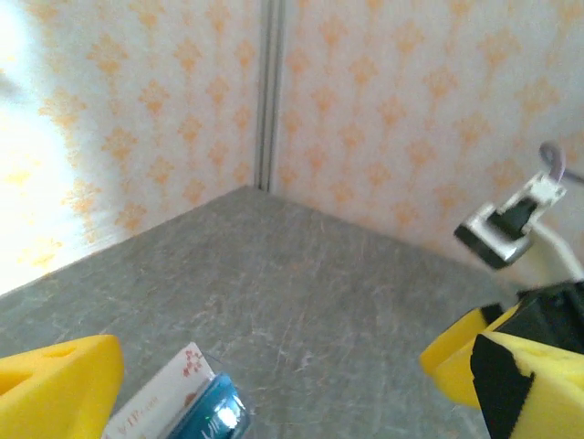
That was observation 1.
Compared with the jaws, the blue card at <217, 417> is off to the left.
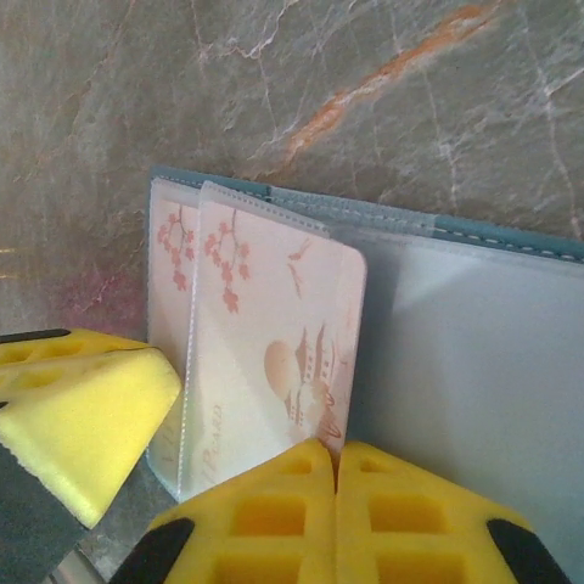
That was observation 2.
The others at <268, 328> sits 1.2 inches from the gripper's fingertips.
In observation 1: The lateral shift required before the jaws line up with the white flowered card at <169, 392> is 3.5 inches to the left.
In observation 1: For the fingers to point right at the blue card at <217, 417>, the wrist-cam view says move down.
